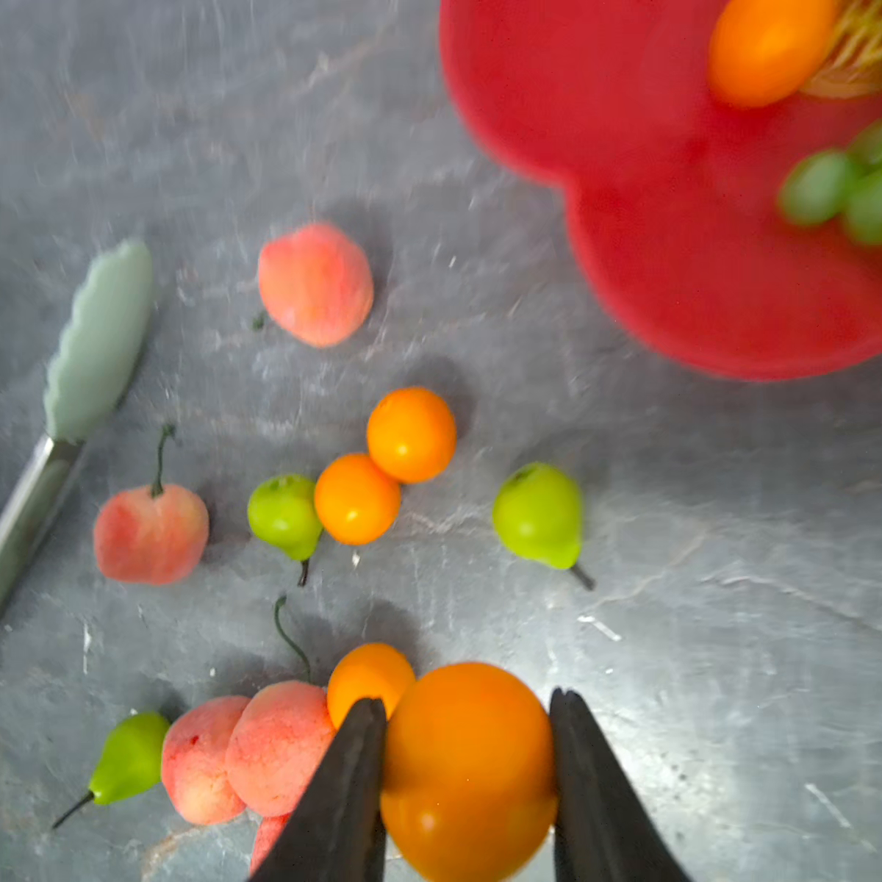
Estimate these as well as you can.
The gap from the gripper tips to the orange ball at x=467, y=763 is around 0.7 inches.
